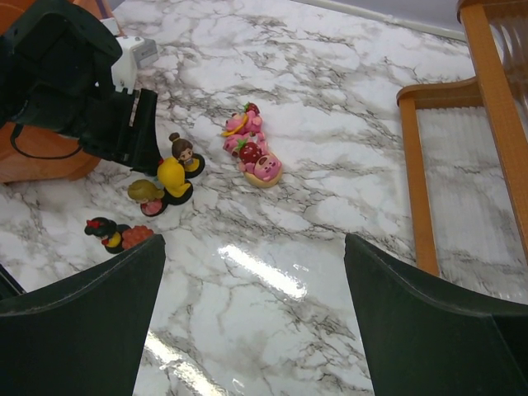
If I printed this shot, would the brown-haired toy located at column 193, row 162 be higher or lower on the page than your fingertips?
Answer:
higher
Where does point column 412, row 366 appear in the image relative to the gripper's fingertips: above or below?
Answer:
below
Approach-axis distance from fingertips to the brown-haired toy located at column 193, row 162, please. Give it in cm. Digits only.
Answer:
28.0
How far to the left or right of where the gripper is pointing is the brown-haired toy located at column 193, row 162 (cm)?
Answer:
left by 10.2
